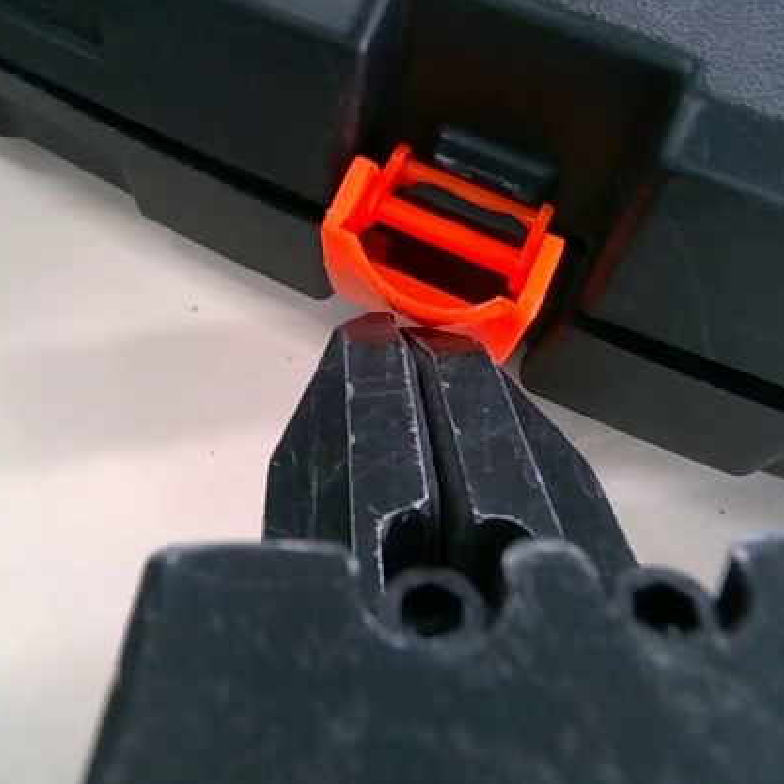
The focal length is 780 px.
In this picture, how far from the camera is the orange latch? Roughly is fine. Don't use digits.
Four inches
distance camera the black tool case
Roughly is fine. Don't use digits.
Four inches
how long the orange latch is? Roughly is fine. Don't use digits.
One inch
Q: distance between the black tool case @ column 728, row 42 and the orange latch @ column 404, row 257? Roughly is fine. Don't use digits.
Two inches
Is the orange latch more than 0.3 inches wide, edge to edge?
Yes
